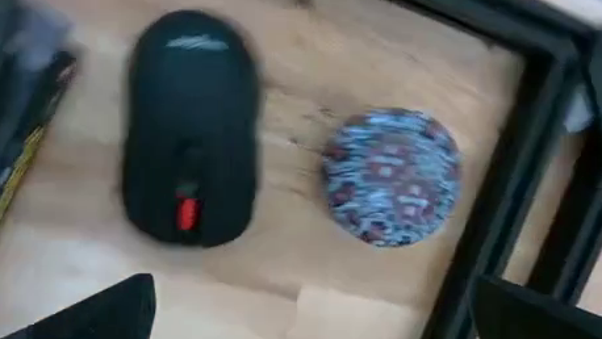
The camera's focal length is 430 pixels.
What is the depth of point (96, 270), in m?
0.215
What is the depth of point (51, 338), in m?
0.070
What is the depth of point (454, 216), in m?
0.241
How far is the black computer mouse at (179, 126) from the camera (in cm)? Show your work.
True size ~ 5.3 cm
Edge pixels: (128, 123), (257, 132)
Size in pixels = sqrt((257 - 128)**2 + (132 - 123)**2) = 129 px
Distance = focal length * true size / size in pixels = 430 * 5.3 / 129 = 17.7 cm
